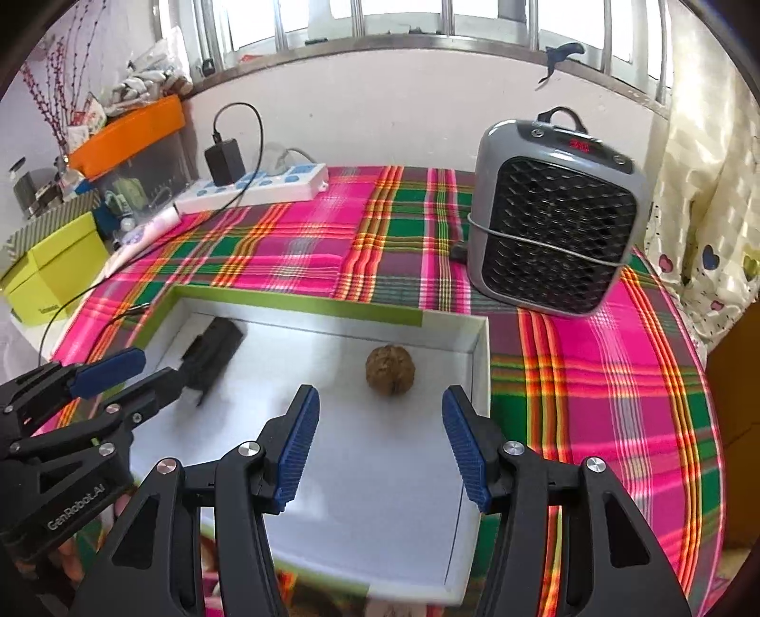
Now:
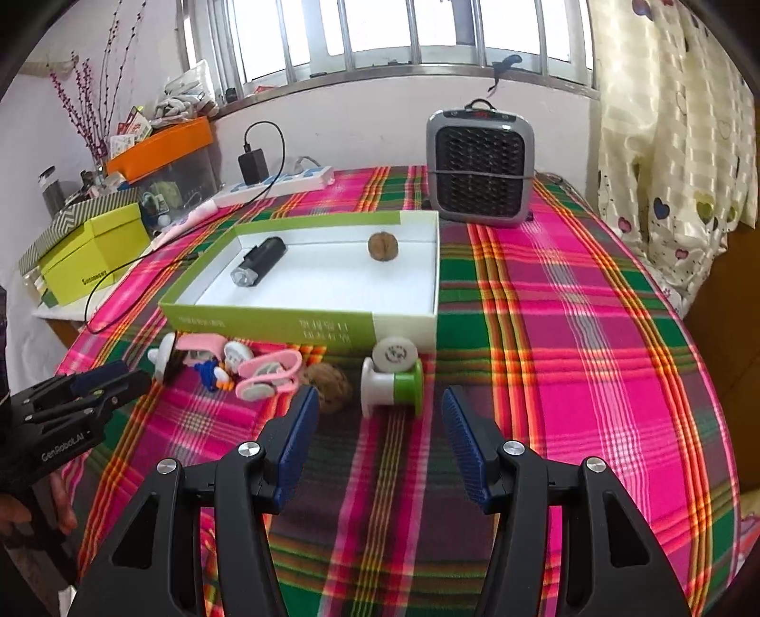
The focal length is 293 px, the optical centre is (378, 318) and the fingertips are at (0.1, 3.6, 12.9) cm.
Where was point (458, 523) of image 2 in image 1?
out of view
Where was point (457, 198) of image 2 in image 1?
[514, 277]
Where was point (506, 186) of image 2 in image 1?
[593, 274]
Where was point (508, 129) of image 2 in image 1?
[618, 183]
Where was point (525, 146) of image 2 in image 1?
[635, 216]
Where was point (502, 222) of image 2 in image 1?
[570, 316]
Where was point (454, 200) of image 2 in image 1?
[510, 279]
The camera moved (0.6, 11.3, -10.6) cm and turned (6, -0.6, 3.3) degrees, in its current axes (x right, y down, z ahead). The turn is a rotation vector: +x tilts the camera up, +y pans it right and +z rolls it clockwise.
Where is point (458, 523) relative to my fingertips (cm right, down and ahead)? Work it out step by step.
In image 1: out of view, so can't triangulate
Depth ≈ 11.0 cm
Right of the camera ≈ 3.8 cm
Down from the camera ≈ 9.7 cm
Offset = (right, down, depth) - fingertips = (3.8, 9.7, 11.0) - (0.1, 3.6, 12.9) = (3.7, 6.1, -1.9) cm
Between the fingers? no
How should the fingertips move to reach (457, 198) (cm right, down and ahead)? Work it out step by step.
In image 1: (514, 277)
Lens distortion: too large to triangulate
Depth ≈ 28.6 cm
Right of the camera ≈ 8.4 cm
Down from the camera ≈ -12.8 cm
Offset = (right, down, depth) - fingertips = (8.4, -12.8, 28.6) - (0.1, 3.6, 12.9) = (8.3, -16.4, 15.7) cm
Between the fingers? no
